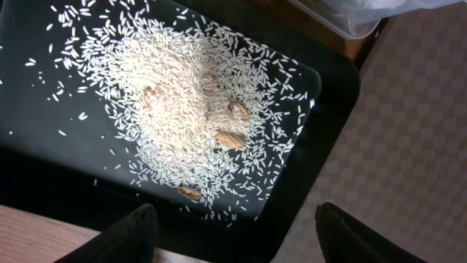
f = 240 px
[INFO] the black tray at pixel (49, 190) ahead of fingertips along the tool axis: 7.2 cm
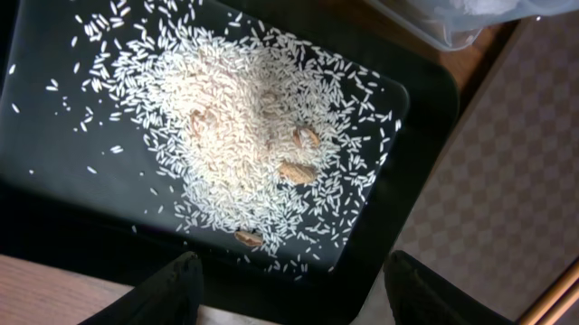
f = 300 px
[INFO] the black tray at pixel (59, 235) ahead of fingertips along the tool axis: 7.2 cm
